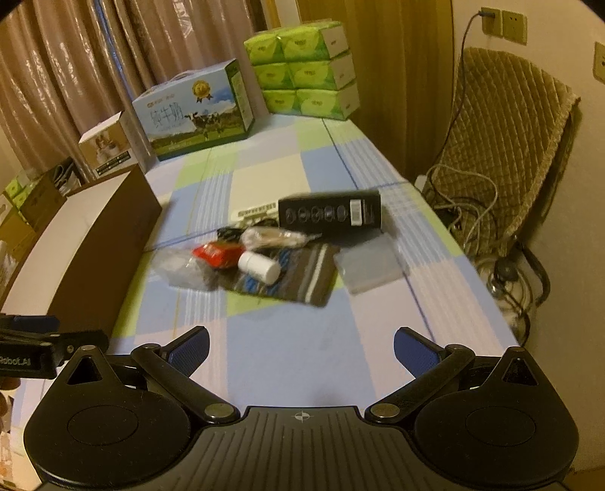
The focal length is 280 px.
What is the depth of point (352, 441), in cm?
4.8
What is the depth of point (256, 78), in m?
0.670
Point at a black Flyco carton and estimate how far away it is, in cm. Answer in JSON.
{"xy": [339, 212], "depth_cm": 33.5}
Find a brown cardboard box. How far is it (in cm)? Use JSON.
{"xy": [78, 270], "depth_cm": 29.3}
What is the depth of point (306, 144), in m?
0.583
